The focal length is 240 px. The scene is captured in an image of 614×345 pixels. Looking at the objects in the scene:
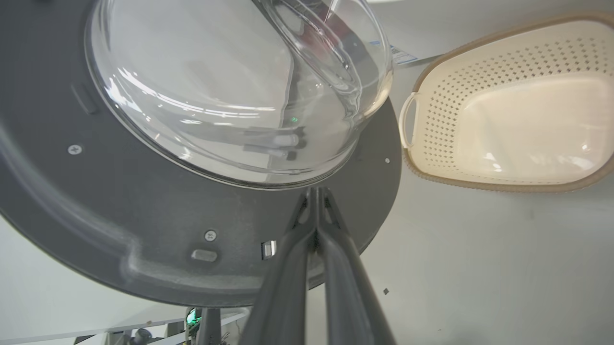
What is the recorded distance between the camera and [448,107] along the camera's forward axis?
410 mm

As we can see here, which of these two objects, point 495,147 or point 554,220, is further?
point 495,147

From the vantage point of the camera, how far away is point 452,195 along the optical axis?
1.554ft

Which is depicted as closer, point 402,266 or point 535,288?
point 535,288

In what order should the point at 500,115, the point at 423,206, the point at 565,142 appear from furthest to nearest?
the point at 423,206
the point at 500,115
the point at 565,142

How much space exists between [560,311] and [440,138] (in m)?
0.301

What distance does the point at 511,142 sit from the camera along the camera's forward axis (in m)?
0.395

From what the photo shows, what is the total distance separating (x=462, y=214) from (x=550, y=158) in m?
0.163

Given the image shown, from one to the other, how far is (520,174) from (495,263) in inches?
6.06

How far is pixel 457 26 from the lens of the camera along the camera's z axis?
377 millimetres

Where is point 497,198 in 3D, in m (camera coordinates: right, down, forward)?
(0.334, 0.049, 0.404)

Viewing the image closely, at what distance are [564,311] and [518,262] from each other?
0.262 ft

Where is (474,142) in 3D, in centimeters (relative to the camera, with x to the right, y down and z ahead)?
(31.7, -5.3, 44.0)

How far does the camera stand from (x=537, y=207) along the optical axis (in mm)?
354

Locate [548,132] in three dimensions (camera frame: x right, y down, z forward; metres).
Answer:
(0.376, -0.058, 0.352)

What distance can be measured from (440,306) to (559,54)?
453mm

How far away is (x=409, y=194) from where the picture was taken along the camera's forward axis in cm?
55.9

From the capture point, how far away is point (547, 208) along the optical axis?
343 millimetres

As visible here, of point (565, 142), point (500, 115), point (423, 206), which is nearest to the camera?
point (565, 142)

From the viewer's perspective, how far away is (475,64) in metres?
0.359

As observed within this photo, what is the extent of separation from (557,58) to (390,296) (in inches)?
21.05

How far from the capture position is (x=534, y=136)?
36.8 centimetres

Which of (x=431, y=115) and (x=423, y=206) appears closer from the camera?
(x=431, y=115)
